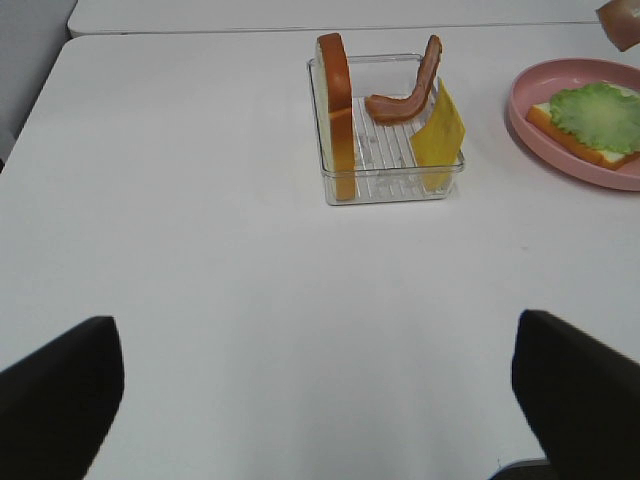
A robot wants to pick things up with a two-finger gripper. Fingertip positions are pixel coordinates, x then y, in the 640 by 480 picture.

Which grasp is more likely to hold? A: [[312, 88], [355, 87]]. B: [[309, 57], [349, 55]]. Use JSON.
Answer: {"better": "A", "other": "off_balance"}

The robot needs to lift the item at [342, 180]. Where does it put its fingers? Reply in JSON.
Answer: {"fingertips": [[303, 97], [366, 91]]}

